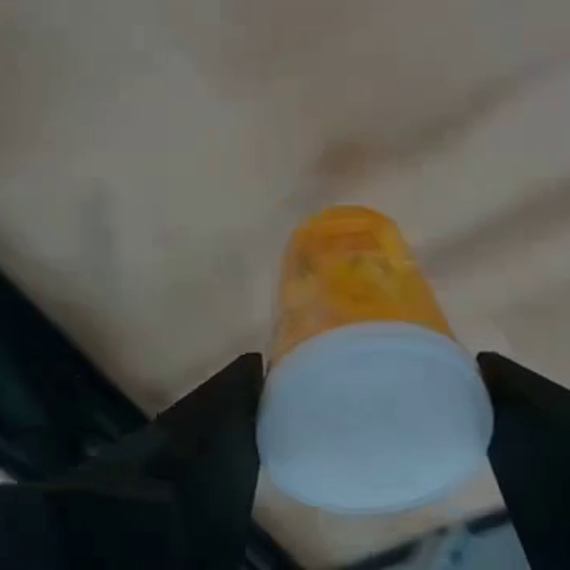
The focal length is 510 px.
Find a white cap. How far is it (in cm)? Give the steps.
Position in the image: (376, 418)
Edges: (260, 417), (491, 417)
Span in the image = 491 - 260 = 231 px
Real span ≈ 3.9 cm
Distance from the camera = focal length × real span / span in the image = 510 × 3.9 / 231 = 8.6 cm
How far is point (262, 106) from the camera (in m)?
0.183
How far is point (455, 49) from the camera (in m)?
0.176
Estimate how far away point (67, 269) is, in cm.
21.2
